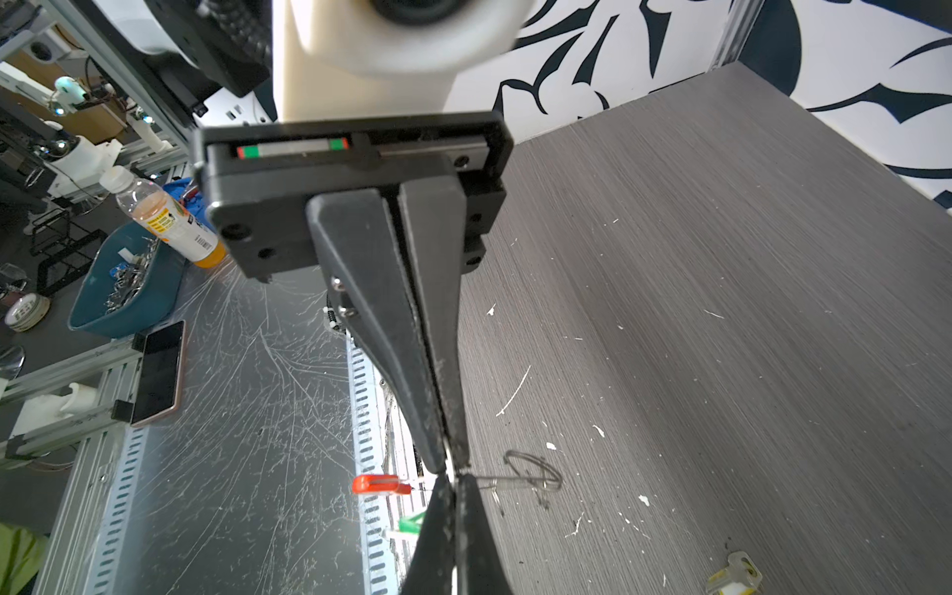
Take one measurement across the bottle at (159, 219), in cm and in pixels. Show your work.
Real size ≈ 6.2 cm
Endpoints: (151, 231), (174, 200)
Size in pixels = √((174 - 151)² + (231 - 200)²) = 39 px
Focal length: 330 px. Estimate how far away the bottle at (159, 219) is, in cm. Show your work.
Distance = focal length · real size / size in pixels = 330 · 6.2 / 39 = 52.5 cm
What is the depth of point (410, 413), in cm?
9.6
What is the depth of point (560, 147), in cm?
63.9
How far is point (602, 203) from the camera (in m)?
0.557
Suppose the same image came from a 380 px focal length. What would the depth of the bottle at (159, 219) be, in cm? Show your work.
Distance = focal length · real size / size in pixels = 380 · 6.2 / 39 = 60.4 cm
